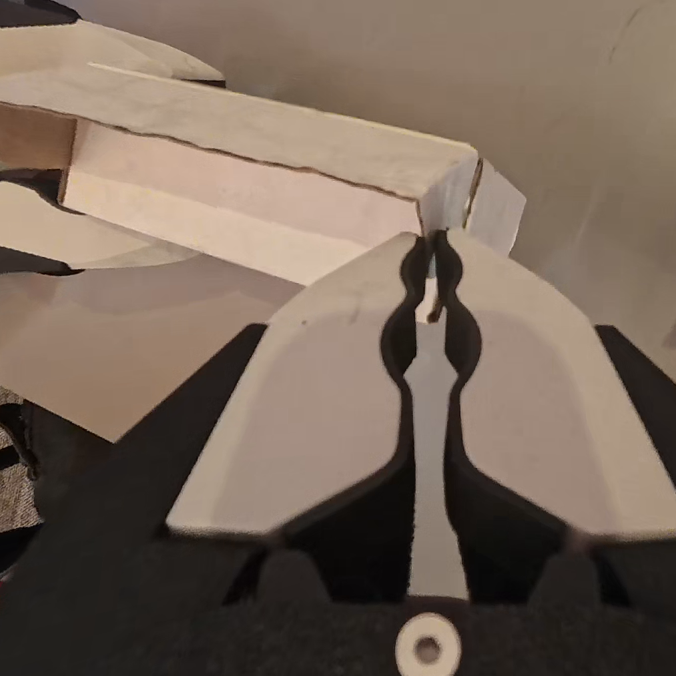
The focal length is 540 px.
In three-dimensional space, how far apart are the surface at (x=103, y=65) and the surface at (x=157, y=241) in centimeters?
6.8cm
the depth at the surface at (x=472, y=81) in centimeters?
24.1cm
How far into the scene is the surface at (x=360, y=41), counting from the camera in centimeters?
26.2cm
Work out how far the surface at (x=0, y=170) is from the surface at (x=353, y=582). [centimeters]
26.6cm
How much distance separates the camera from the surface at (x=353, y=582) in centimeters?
31.9cm
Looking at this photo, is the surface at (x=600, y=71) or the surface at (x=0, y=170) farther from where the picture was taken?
The surface at (x=0, y=170)
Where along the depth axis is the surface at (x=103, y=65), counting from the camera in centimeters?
20.5cm
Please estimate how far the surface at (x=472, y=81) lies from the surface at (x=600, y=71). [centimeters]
6.0cm
